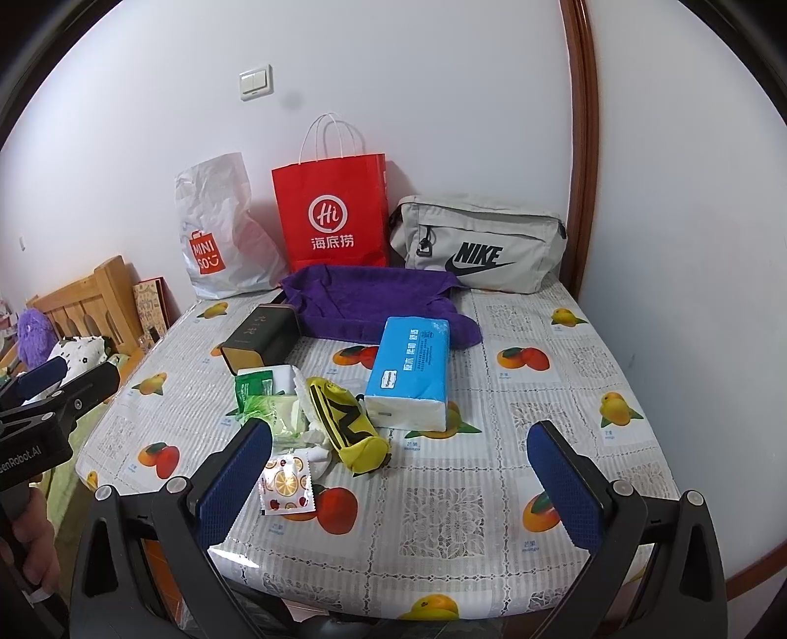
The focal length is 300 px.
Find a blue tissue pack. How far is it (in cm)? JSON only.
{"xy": [406, 395], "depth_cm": 31.6}
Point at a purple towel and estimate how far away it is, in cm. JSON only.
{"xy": [340, 303], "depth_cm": 58.6}
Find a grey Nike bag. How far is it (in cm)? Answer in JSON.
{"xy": [493, 245], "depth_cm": 56.5}
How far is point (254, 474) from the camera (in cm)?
8.8
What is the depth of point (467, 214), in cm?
56.6
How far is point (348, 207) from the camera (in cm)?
58.7
